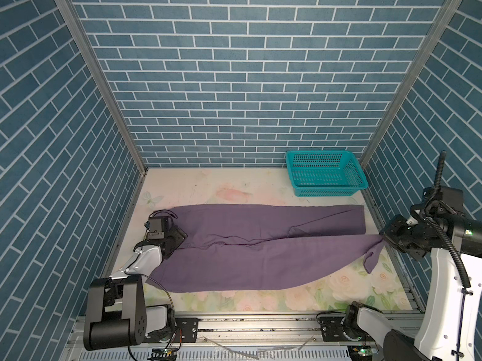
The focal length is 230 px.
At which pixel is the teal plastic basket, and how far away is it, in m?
(335, 173), 1.218 m
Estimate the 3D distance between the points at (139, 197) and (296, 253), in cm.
78.0
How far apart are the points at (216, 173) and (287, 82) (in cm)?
56.1
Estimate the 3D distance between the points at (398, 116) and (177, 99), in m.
0.951
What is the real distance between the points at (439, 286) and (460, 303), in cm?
3.3
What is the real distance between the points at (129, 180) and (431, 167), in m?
1.273
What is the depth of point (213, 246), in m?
0.914
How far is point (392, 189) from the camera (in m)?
1.006
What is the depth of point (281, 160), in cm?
123.1
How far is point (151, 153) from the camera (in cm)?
119.8
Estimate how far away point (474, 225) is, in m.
0.378
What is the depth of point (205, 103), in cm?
97.8
